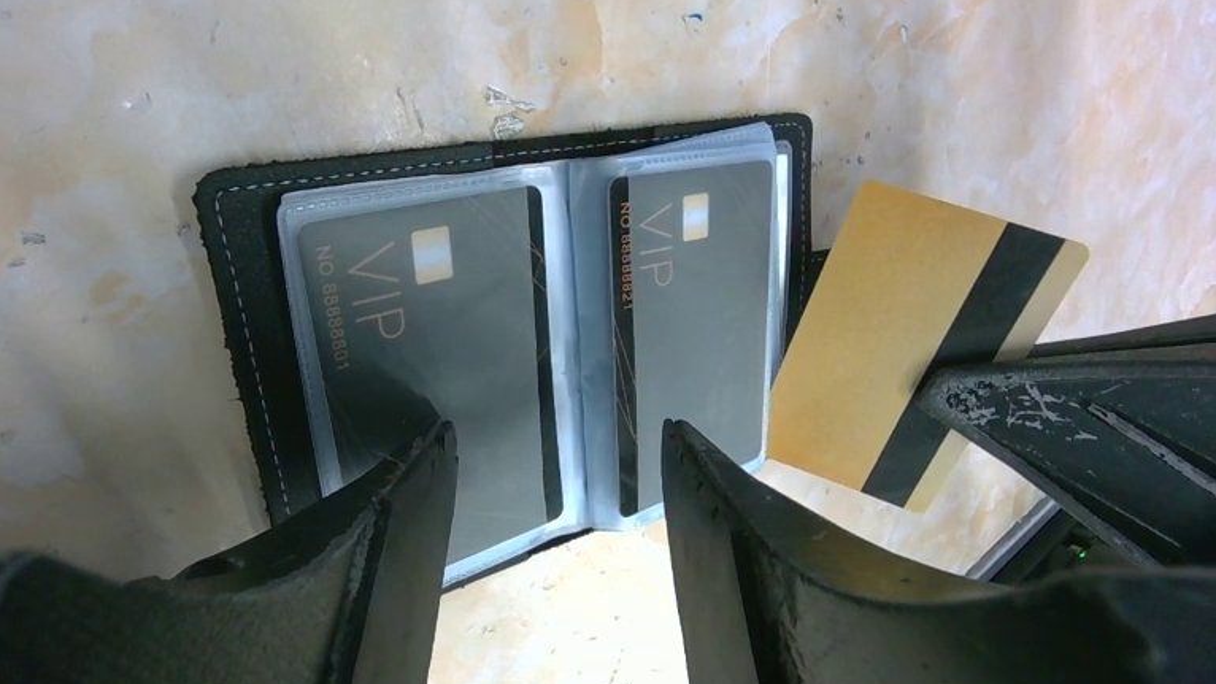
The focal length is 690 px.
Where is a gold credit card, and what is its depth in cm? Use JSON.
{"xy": [943, 284], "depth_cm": 17.2}
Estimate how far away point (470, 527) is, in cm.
16.1
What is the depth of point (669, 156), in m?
0.158
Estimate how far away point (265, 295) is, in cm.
12.5
